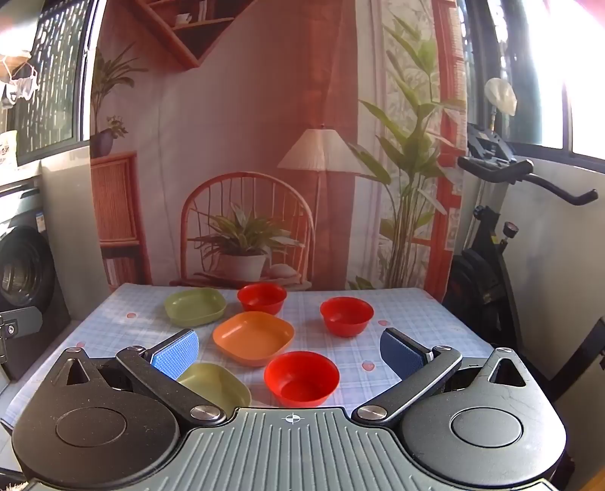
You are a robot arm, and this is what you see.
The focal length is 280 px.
What's the distance from my viewpoint to the surface at (303, 28), in meters? No need to be exact. Tell me briefly. Answer: Maybe 0.60 m.
Estimate depth: the surface at (336, 62). (in meters) No need to be exact. Tell me briefly. Answer: Close to 0.65 m.
What distance is the surface at (257, 83) from the camera at, in meters? No need to be exact. Answer in a sentence. Answer: It's 0.67 m away.
Quick one: the surface at (271, 231) nearer the lens than the surface at (109, 334)? Reply YES or NO. Answer: NO
So how far away from us is the surface at (152, 56) in this picture, in meters? No need to be exact. Tell me briefly. Answer: Around 0.61 m.
Tell me the distance from the camera to the surface at (315, 153). (in meters) No need to be exact. Answer in a sentence. Answer: The surface at (315, 153) sits about 0.76 m away.
Checking: how far is the surface at (257, 83) from the surface at (152, 56), in meters? No need to be exact. Tell me briefly. Answer: Approximately 0.36 m.
Length of the straight line joining the surface at (336, 62) and the surface at (109, 334), in meters? No need to be exact. Answer in a sentence. Answer: They're about 0.92 m apart.
